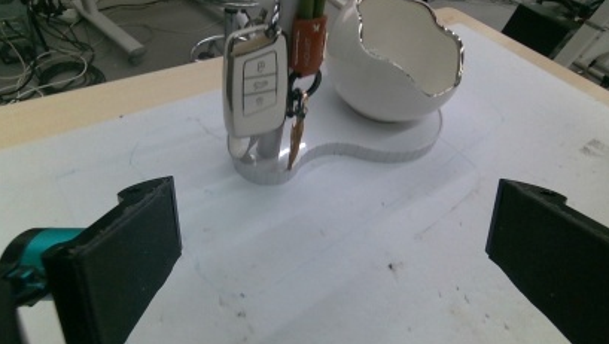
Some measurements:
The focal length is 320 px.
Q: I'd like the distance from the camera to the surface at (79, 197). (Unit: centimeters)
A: 23.5
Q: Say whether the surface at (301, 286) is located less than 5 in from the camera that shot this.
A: No.
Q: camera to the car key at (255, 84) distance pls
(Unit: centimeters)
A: 19.1
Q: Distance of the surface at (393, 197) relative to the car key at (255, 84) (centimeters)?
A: 16.5
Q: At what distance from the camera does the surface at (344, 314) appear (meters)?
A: 0.215
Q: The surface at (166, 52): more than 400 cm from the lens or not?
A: No.
